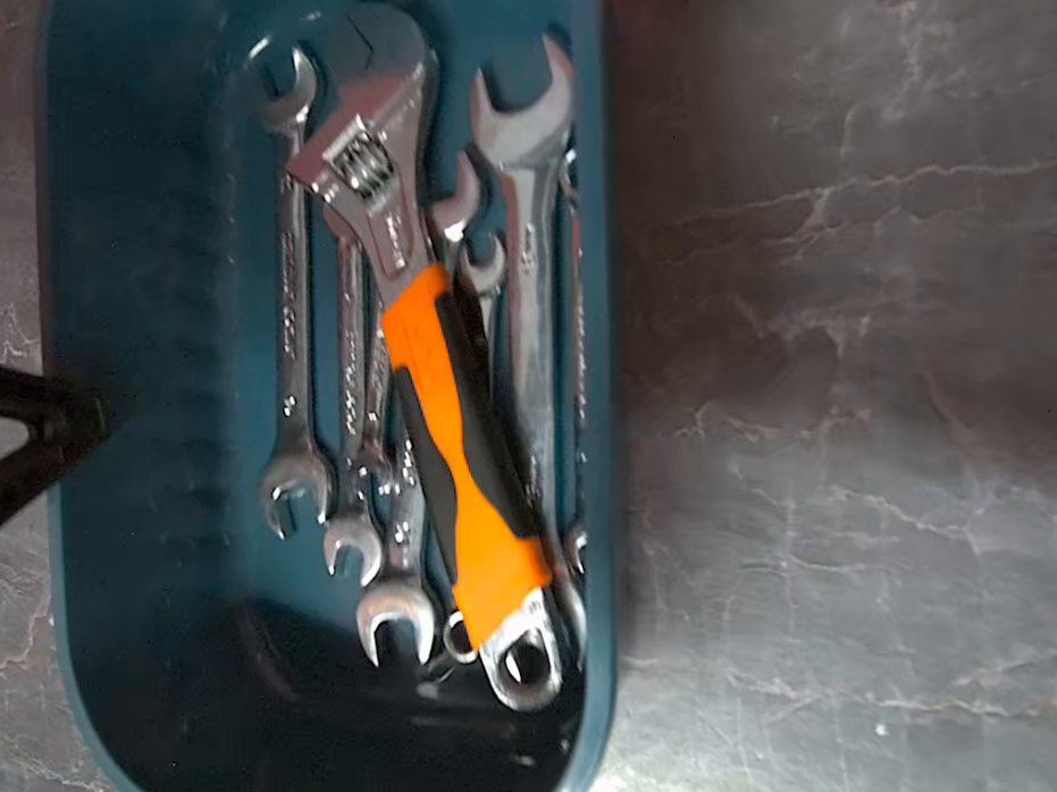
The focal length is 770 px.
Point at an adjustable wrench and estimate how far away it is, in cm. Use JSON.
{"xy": [354, 165], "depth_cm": 23.9}
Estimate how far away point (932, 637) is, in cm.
19.1
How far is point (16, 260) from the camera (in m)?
0.32
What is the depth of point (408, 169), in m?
0.23
